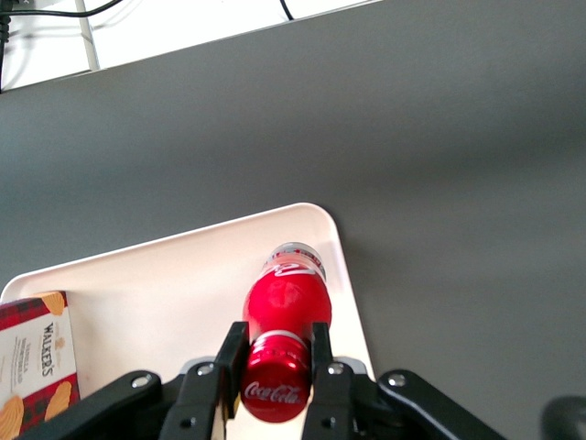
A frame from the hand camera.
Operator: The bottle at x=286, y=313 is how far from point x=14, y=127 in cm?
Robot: 41.2
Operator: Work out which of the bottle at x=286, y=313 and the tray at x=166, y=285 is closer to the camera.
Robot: bottle
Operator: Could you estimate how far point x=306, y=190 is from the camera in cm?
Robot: 37.0
